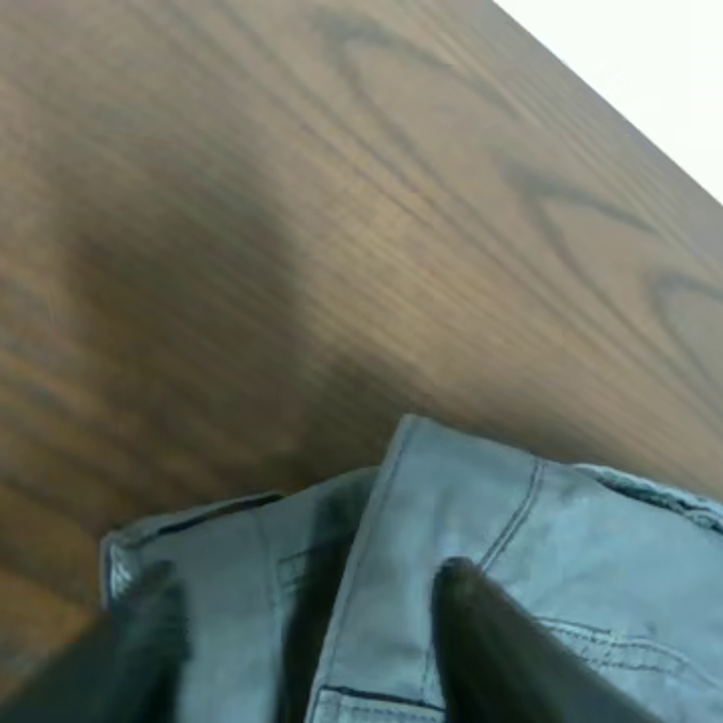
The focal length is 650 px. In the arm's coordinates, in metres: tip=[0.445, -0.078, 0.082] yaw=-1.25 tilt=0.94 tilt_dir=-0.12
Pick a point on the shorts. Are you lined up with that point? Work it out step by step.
Shorts: at (607, 581)
Spot straight below the gripper: (127, 597)
Error right in the image: about 0.160 m
Error up in the image: about 0.008 m
Image right, in the arm's axes = (cos(yaw), sin(yaw)) = (cos(-1.25), sin(-1.25)) = (0.315, -0.949)
Image up, in the arm's axes = (-sin(yaw), cos(yaw)) = (0.949, 0.315)
Move = error right * image right + error up * image up = 0.160 * (0.315, -0.949) + 0.008 * (0.949, 0.315) = (0.058, -0.149) m
Goal = tip + move = (0.445, -0.078) + (0.058, -0.149) = (0.503, -0.227) m
Length of the move = sqrt(0.058^2 + (-0.149)^2) = 0.160 m
Lined up (within 0.02 m)? 0.160 >= 0.02, so no
